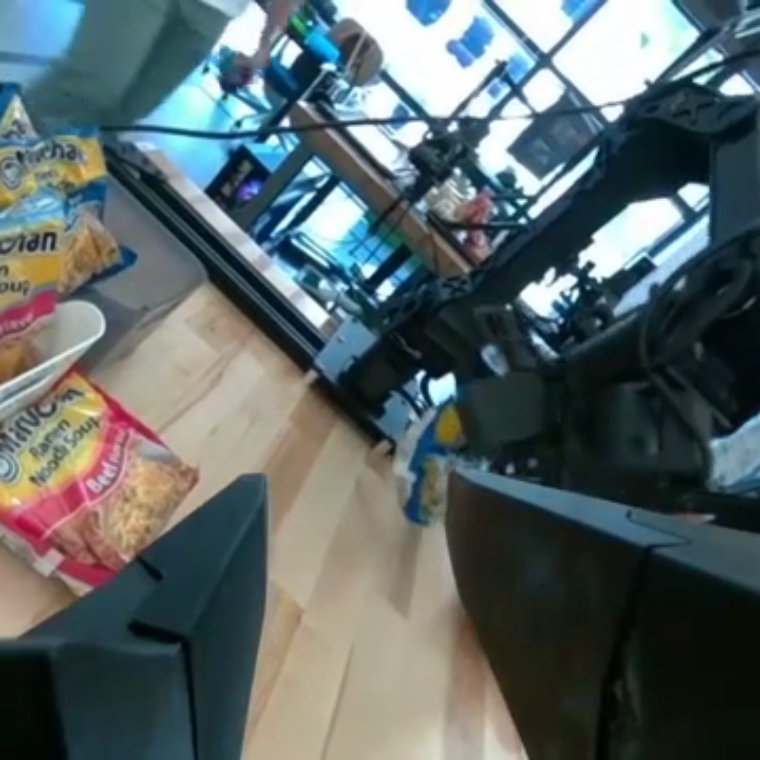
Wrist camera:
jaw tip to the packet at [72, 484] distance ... 29 centimetres
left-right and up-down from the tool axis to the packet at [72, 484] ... left 13 centimetres; down 12 centimetres
